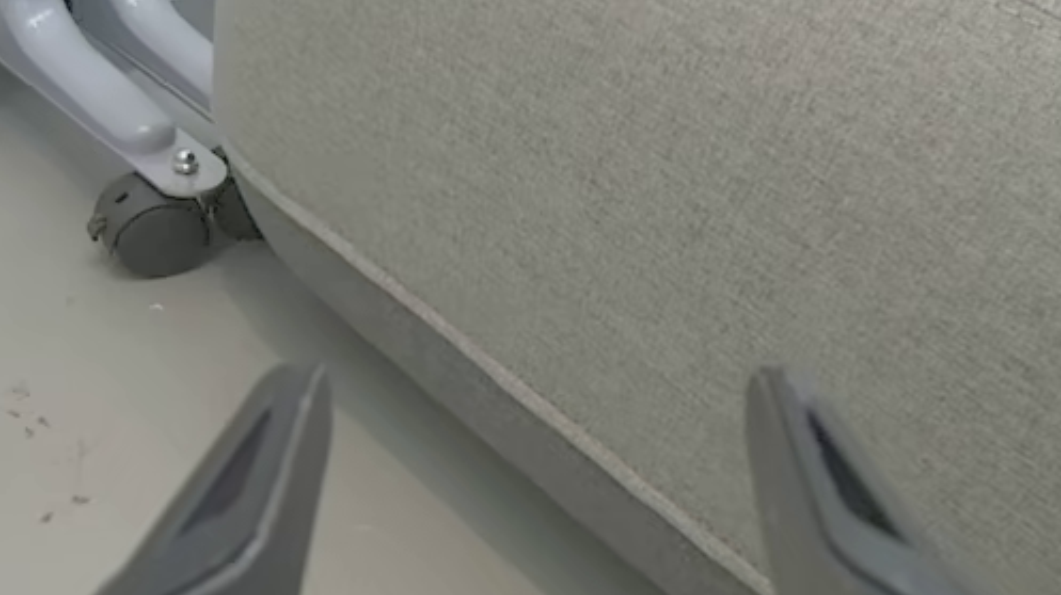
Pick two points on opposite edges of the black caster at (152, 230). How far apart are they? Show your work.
Physical span: about 6.5 cm
Opposite edges: (95, 207), (207, 254)
Apparent span = sqrt((207 - 95)^2 + (254 - 207)^2) = 121 px
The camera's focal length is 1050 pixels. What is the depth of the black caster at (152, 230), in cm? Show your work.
Depth = focal length * physical span / apparent span = 1050 * 6.5 / 121 = 56.4 cm
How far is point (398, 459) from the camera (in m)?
0.54
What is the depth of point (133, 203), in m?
0.57
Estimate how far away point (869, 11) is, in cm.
29.8
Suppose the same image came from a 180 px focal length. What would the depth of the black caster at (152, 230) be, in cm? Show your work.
Depth = focal length * physical span / apparent span = 180 * 6.5 / 121 = 9.7 cm
